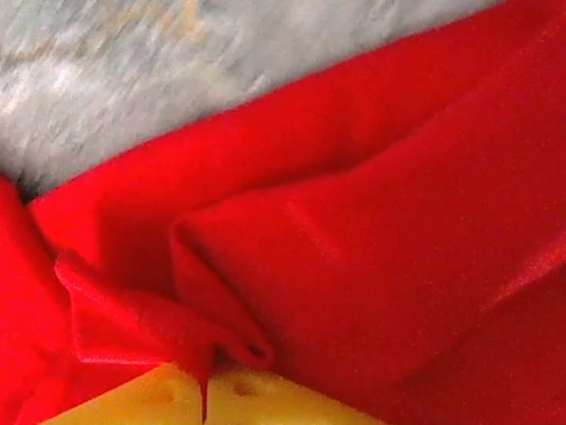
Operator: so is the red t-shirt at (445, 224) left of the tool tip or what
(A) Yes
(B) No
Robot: (B) No
